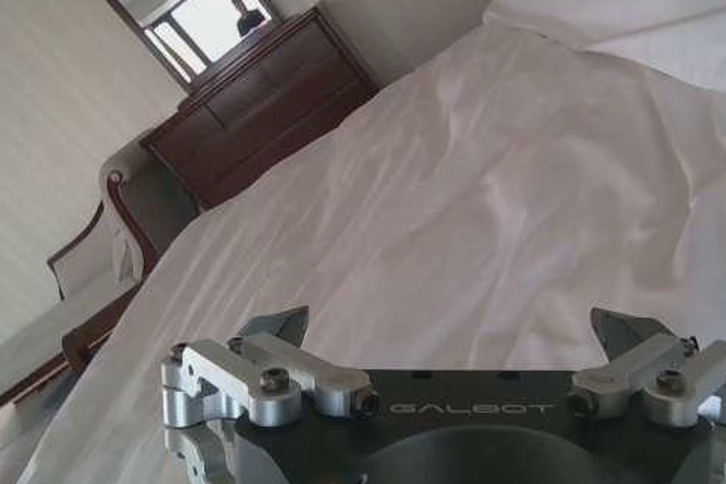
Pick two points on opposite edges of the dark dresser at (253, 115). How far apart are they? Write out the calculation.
Physical size: about 112.7 cm
Edges: (176, 174), (347, 46)
Size in the image = sqrt((347 - 176)^2 + (174 - 46)^2) = 214 px
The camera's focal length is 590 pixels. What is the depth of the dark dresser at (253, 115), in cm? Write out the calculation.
Depth = focal length * physical size / size in the image = 590 * 112.7 / 214 = 310.7 cm
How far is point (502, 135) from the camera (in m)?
0.816
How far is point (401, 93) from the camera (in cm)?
143.9
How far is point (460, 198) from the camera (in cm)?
75.6
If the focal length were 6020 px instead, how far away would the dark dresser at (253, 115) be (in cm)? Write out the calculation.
Depth = focal length * physical size / size in the image = 6020 * 112.7 / 214 = 3170.3 cm
